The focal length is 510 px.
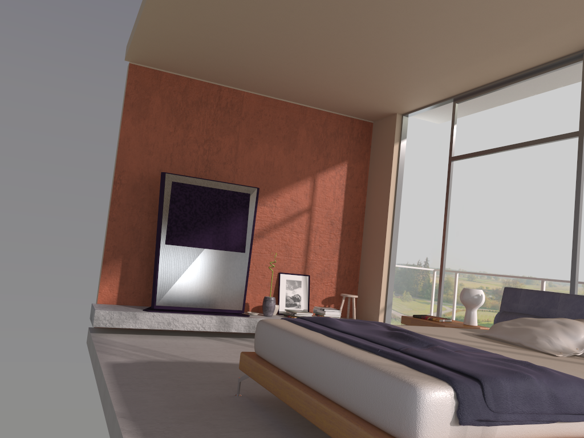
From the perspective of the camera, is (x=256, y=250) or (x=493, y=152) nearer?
(x=493, y=152)

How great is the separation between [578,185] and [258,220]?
3720mm

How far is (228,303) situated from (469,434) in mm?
4199

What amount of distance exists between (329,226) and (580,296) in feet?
12.1

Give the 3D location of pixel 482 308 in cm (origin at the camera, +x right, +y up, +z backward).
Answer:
(836, -391, -2217)

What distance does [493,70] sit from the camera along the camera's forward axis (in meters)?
5.23

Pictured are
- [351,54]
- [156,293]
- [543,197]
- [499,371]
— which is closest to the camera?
[499,371]

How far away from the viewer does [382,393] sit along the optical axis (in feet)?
7.04

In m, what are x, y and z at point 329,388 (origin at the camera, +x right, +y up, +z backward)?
(0.19, -0.85, -2.53)

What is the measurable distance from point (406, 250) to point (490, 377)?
21609 mm

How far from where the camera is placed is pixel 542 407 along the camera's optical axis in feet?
7.13

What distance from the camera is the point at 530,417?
216 cm

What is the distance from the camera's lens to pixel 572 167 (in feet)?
71.7

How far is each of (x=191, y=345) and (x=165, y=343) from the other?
0.27 metres

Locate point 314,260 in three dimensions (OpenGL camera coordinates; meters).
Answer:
(0.31, -0.57, -7.01)

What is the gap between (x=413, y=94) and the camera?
6.19 metres

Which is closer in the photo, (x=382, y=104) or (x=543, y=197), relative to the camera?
(x=382, y=104)

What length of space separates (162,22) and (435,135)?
20270 millimetres

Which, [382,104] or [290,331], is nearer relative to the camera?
[290,331]

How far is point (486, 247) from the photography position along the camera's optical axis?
2238cm

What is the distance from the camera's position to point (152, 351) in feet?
15.9

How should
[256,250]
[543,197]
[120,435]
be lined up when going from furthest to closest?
[543,197], [256,250], [120,435]

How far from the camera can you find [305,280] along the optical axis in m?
6.92
